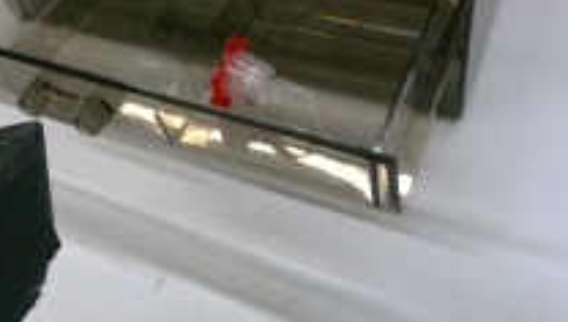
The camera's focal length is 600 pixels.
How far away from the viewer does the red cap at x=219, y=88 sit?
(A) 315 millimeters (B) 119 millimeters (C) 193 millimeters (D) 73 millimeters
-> C
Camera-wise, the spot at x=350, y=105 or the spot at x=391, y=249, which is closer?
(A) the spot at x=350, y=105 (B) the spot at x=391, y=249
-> B
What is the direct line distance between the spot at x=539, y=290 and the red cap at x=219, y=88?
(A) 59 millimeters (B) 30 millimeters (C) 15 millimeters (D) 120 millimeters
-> D
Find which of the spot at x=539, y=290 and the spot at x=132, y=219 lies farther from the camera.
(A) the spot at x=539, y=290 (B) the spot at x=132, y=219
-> B
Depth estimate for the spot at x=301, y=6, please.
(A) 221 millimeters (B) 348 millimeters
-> A
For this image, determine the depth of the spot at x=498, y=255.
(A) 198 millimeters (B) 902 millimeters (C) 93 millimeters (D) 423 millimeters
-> A
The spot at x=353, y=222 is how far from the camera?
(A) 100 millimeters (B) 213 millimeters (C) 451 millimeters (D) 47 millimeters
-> B
